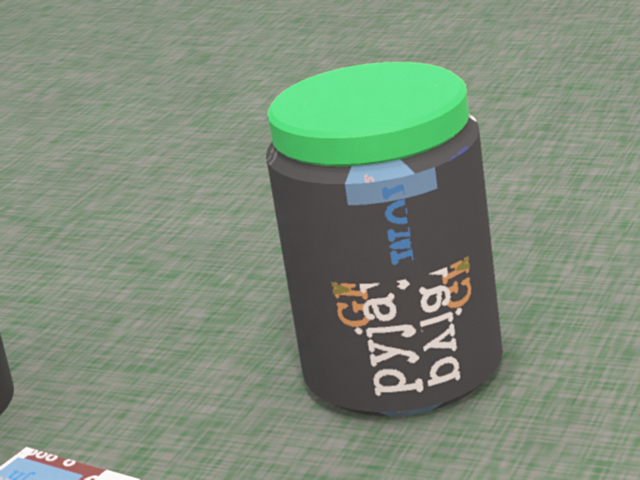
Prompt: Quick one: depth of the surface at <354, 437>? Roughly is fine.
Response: 66 centimeters.

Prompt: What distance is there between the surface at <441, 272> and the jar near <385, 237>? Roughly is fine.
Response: 3 centimeters.

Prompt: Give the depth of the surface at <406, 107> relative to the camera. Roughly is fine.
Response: 63 centimeters.

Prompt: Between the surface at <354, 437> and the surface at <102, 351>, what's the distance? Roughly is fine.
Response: 16 centimeters.

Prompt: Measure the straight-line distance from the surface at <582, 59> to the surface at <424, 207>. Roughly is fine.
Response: 45 centimeters.

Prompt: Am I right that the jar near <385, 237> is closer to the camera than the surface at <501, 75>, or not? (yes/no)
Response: Yes.

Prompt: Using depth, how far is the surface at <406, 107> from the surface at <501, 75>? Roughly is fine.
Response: 42 centimeters.

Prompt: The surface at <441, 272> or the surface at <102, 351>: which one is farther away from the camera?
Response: The surface at <102, 351>.

